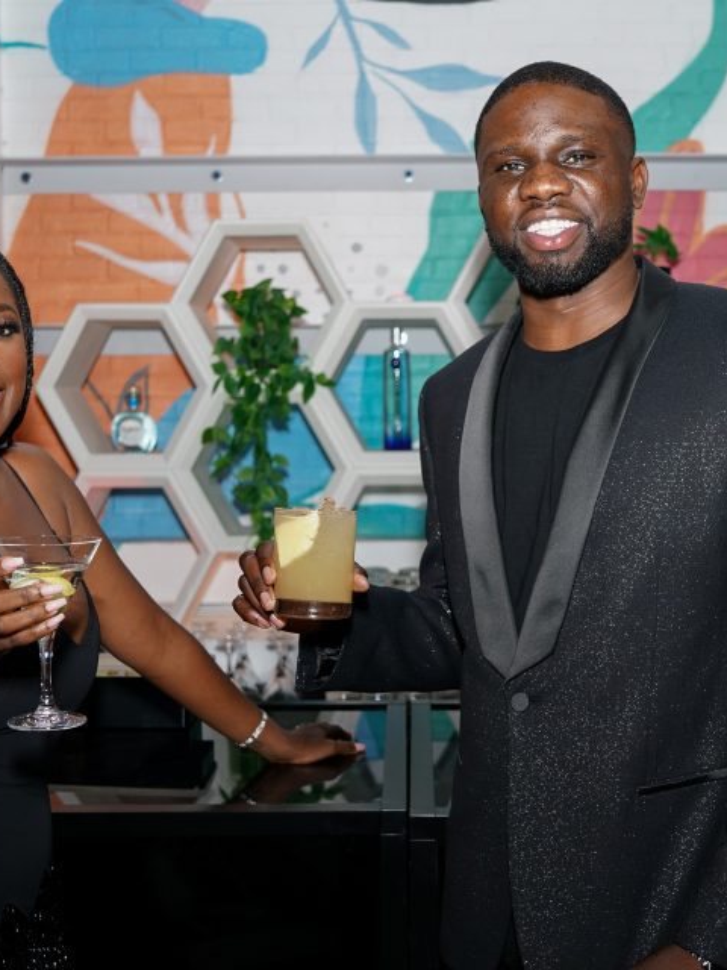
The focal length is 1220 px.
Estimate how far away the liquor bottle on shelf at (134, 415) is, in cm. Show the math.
Opposite edges: (135, 371), (149, 453)
Real span ≈ 30.4 cm
Span in pixels = √((149 - 135)² + (453 - 371)²) = 83 px
Depth = focal length × real span / span in pixels = 1220 × 30.4 / 83 = 446.8 cm
